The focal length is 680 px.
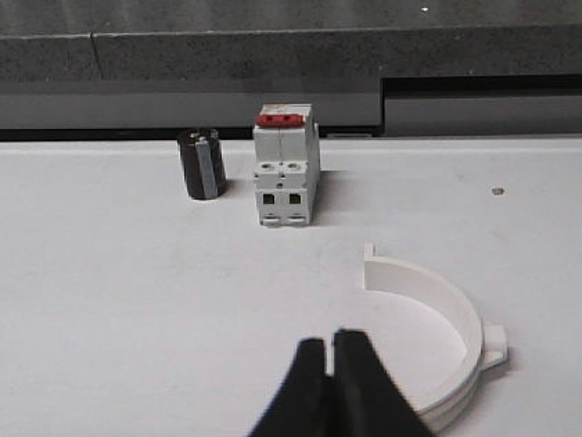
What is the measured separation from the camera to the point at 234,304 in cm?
40.3

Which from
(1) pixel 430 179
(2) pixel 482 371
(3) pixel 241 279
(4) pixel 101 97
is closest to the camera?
(2) pixel 482 371

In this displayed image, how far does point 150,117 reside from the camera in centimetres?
59.7

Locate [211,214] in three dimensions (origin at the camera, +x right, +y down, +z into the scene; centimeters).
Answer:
(-5.7, -0.3, 49.0)

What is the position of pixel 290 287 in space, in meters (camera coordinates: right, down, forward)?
(0.000, 0.042, 0.411)

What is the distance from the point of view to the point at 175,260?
0.45m

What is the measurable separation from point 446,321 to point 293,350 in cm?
8.6

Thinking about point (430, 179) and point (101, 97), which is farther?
point (101, 97)

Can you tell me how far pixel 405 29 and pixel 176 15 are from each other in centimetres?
19.6

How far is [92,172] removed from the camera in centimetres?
55.9

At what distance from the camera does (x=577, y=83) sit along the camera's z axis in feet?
1.77

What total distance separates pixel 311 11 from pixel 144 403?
348 mm

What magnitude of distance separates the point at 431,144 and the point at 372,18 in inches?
4.38

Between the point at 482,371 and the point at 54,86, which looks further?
the point at 54,86

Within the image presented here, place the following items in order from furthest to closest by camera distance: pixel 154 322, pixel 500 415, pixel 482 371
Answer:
1. pixel 154 322
2. pixel 482 371
3. pixel 500 415

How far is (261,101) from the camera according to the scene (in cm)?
56.8

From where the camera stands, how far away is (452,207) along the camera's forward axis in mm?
470

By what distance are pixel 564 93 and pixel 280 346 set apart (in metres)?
0.33

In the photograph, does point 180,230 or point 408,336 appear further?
point 180,230

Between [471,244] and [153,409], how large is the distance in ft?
0.71

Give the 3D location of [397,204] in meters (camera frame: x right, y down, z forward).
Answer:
(0.075, -0.010, 0.480)

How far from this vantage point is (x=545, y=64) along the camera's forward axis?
1.638 feet

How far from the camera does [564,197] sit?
1.535ft
